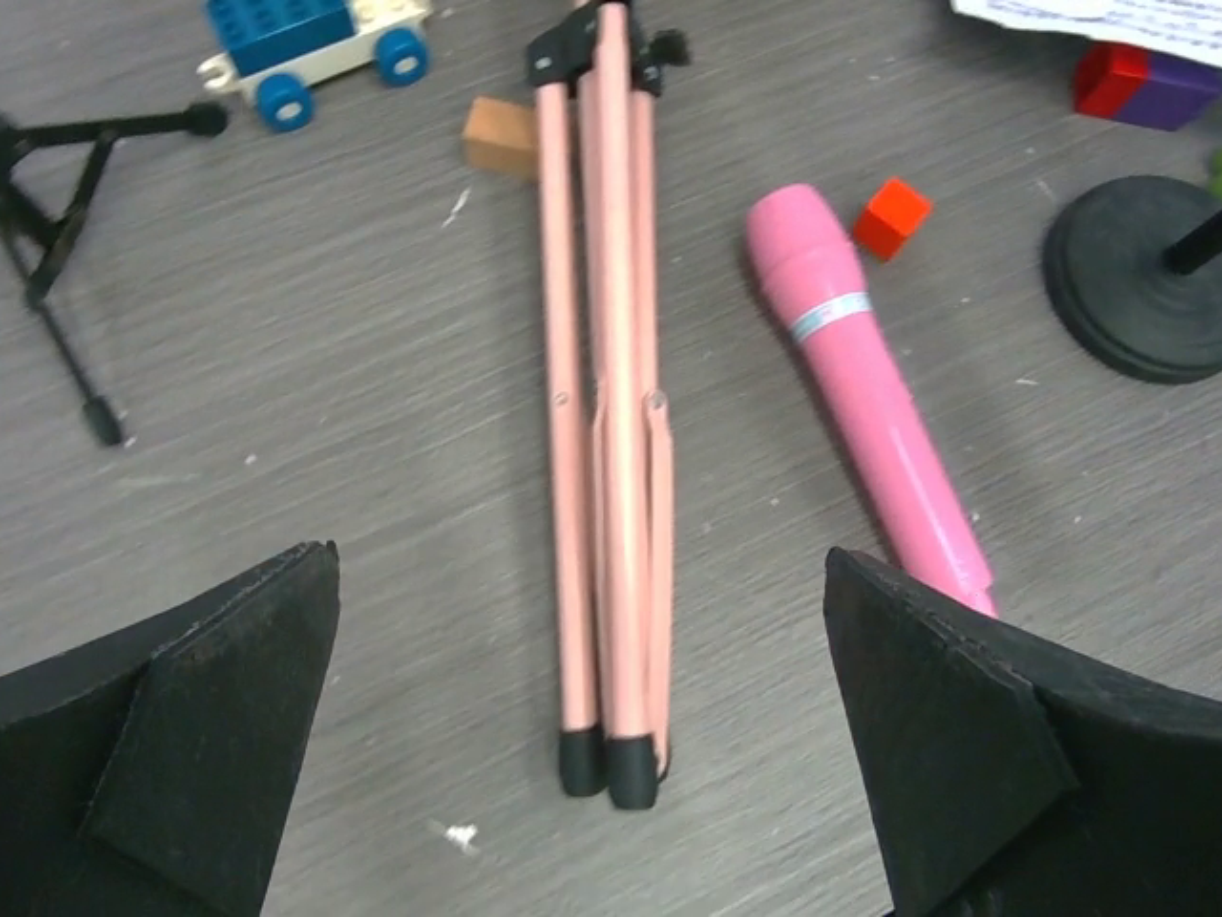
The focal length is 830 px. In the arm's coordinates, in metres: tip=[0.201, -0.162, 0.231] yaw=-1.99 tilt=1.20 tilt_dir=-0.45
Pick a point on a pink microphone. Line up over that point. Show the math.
Pink microphone: pixel (804, 253)
Where the gripper would land: (556, 659)
Offset right in the image: about 0.110 m
Offset up in the image: about 0.178 m
Image right, in the arm's axes = (cos(yaw), sin(yaw)) = (cos(-1.99), sin(-1.99)) = (-0.407, -0.913)
Image up, in the arm's axes = (-sin(yaw), cos(yaw)) = (0.913, -0.407)
Move = offset right * image right + offset up * image up = 0.110 * (-0.407, -0.913) + 0.178 * (0.913, -0.407) = (0.118, -0.173) m
New position = tip + move = (0.201, -0.162) + (0.118, -0.173) = (0.319, -0.335) m
Length of the move = sqrt(0.118^2 + (-0.173)^2) = 0.209 m
Lined up before the move (within 0.02 m)? 0.209 >= 0.02, so no
